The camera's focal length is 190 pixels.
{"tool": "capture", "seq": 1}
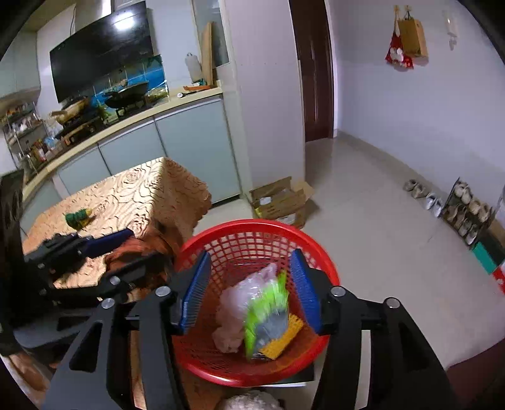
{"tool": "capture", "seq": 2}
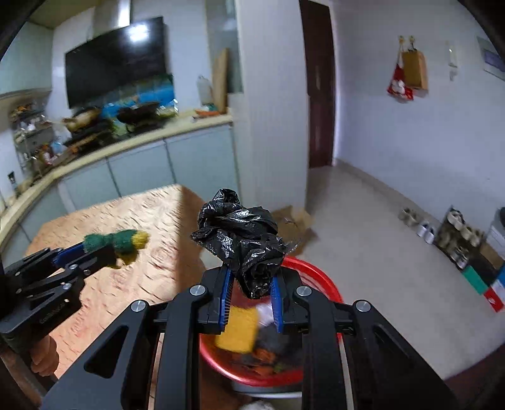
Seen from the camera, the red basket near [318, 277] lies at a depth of 0.269m.
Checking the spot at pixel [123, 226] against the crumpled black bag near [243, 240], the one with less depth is the crumpled black bag near [243, 240].
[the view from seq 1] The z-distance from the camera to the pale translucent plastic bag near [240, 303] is 0.245m.
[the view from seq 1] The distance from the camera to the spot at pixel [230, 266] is 0.293m.
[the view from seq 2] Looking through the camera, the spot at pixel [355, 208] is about 1.475m away.
